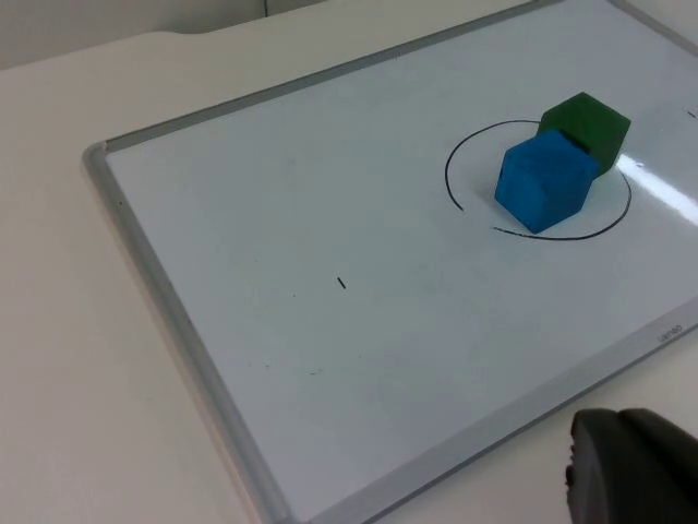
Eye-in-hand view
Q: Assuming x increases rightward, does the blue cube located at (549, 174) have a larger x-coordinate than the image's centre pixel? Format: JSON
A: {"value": "yes"}
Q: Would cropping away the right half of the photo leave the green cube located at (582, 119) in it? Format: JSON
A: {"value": "no"}
